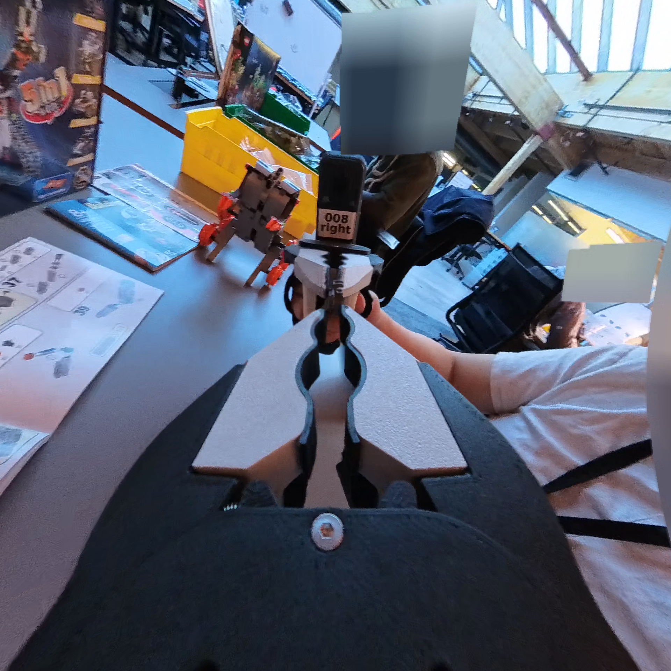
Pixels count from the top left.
Question: depth of the grey table @ 203,345
Answer: Approximately 31.0 centimetres.

Question: Quick one: depth of the grey-and-black brick model @ 254,225?
Answer: Somewhere near 40.7 centimetres.

Question: Using depth, how far is the grey table @ 203,345 from the grey-and-black brick model @ 254,225?
Answer: Around 19.8 centimetres.

Question: How far into the scene is pixel 349,305, counting from the camera?
Answer: 21.6 centimetres from the camera.

Question: Work out how far pixel 597,6 is from the camera's viewpoint.
Answer: Looks like 425.3 centimetres.

Question: I want to know how far pixel 196,657 is from the camera.
Answer: Around 3.8 centimetres.

